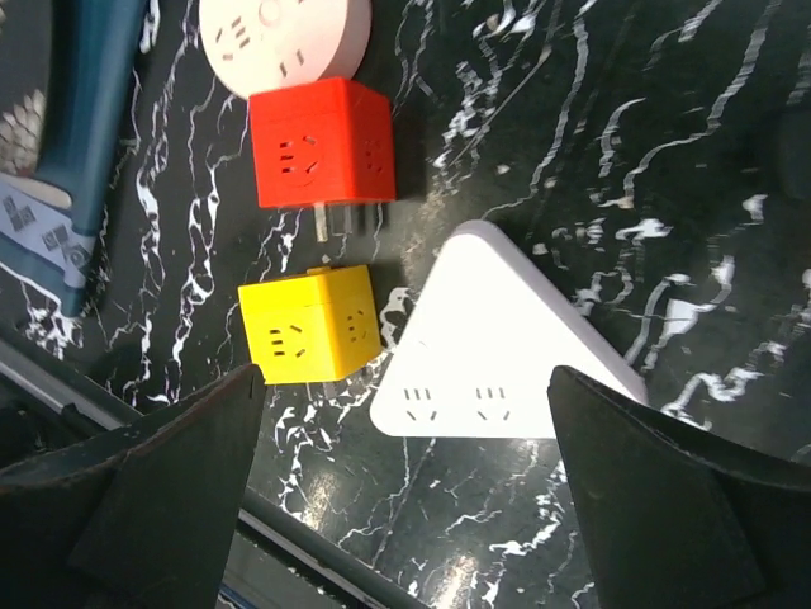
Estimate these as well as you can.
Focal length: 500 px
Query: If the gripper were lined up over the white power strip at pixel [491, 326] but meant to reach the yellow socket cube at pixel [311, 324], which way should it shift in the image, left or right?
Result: Left
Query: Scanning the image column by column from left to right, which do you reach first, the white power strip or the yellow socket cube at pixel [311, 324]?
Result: The yellow socket cube
